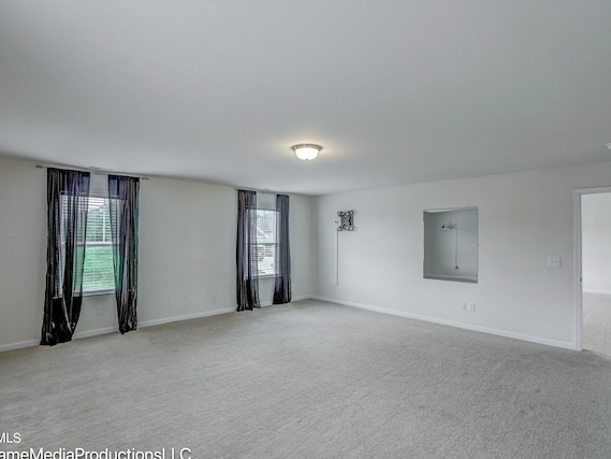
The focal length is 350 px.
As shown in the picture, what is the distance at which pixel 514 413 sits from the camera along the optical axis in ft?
8.97

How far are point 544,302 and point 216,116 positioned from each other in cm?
458

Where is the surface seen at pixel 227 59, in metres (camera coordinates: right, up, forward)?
(-0.42, 0.91, 1.89)

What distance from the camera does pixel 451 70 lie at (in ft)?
6.55

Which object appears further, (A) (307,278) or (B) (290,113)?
(A) (307,278)

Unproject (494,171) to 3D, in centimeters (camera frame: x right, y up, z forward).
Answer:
(260, 80, 482)

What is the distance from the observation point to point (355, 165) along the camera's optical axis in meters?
4.48

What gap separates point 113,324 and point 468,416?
15.3 feet

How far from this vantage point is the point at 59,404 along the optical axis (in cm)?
289

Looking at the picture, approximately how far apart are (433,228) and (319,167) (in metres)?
2.74

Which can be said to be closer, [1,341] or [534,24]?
[534,24]

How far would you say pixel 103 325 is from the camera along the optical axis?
499 centimetres

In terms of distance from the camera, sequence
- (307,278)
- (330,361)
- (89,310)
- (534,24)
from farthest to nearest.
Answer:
1. (307,278)
2. (89,310)
3. (330,361)
4. (534,24)

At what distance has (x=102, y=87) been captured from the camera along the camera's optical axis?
224 centimetres

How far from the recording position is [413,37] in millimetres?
1675

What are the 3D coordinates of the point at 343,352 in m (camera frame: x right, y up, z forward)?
(0.45, -1.46, 4.20)

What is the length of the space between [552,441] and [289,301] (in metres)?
5.21

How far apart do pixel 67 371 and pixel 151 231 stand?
2333 millimetres

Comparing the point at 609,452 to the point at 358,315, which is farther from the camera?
the point at 358,315

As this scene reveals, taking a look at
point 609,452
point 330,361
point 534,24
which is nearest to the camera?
point 534,24

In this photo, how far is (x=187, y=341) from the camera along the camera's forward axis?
4.63 m

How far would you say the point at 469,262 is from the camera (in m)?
6.03

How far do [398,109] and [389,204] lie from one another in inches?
152
